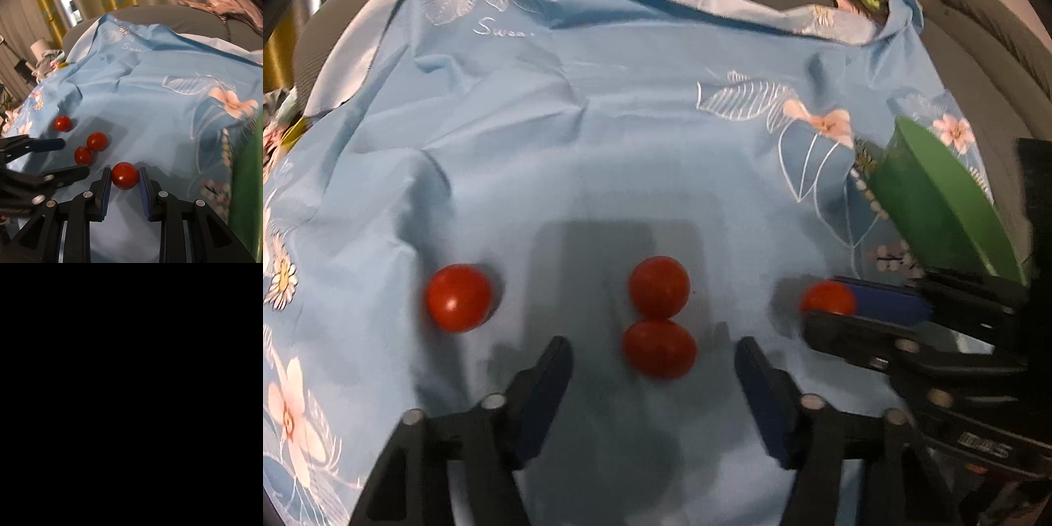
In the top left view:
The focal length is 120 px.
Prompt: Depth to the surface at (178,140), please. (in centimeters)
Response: Maybe 15.6 centimeters.

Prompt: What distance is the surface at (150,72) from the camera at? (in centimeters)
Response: It's about 25.3 centimeters away.

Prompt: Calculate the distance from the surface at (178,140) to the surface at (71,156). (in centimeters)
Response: 15.8 centimeters

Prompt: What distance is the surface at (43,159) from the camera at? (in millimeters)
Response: 179 millimeters from the camera.

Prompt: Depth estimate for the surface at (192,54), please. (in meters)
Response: Maybe 0.316 meters.

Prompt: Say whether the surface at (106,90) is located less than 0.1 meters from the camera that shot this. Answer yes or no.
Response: no

